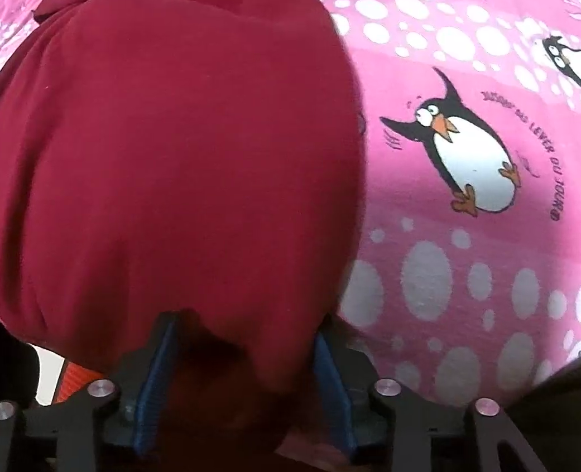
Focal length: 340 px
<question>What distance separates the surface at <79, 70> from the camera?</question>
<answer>6.1 inches</answer>
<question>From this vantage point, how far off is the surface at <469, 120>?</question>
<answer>4.6 inches</answer>
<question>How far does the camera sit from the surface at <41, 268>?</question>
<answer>5.6 inches</answer>
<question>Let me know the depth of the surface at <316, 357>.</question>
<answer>4.1 inches</answer>
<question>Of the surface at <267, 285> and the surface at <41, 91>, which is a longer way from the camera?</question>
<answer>The surface at <41, 91></answer>
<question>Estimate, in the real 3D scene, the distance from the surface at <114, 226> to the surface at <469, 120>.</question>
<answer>5.9 inches</answer>
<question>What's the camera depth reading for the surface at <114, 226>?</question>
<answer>5.0 inches</answer>
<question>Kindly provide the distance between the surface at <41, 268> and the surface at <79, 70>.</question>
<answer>4.6 inches</answer>
